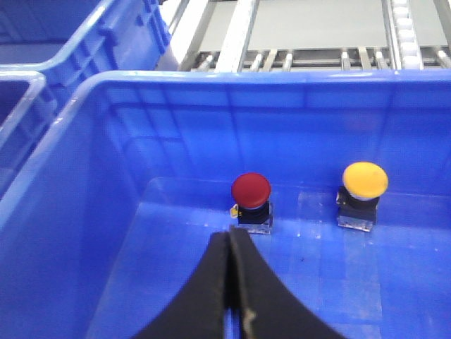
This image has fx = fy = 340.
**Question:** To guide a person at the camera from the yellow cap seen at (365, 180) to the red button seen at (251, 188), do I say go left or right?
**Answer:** left

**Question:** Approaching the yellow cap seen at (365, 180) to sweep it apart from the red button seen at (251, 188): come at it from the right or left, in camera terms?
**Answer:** left

